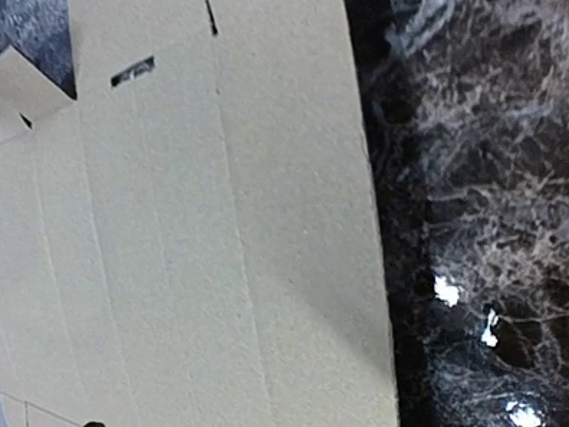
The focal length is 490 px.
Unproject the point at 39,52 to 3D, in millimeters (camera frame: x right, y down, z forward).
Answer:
(-122, -80, 215)

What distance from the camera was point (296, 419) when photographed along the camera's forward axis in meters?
0.142

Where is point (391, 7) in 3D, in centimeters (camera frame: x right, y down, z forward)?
(2.7, -5.1, 11.3)

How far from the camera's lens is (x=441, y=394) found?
123 millimetres

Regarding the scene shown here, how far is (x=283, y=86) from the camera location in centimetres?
12.4

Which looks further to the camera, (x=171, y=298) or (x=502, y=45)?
(x=171, y=298)

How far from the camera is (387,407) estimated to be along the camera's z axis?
11.9 centimetres

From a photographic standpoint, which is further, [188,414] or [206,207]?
[188,414]

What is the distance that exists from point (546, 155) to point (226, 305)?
10.5cm

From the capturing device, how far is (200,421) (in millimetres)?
179

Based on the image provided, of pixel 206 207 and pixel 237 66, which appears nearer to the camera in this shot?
pixel 237 66

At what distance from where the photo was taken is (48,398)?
0.266 m

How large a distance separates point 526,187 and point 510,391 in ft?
0.171

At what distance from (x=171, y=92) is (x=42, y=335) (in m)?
0.177

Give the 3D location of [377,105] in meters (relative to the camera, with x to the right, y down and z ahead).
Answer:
(0.023, -0.027, 0.121)

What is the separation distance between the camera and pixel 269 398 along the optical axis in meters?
0.149

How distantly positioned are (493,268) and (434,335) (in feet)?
0.081

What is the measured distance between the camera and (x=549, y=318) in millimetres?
103

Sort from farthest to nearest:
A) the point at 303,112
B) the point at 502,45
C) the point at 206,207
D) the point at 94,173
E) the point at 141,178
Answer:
the point at 94,173, the point at 141,178, the point at 206,207, the point at 303,112, the point at 502,45

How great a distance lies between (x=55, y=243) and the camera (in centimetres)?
22.7

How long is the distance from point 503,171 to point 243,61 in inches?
2.95

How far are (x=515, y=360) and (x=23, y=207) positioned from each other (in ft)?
0.787

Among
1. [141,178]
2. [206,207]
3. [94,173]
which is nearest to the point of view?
[206,207]
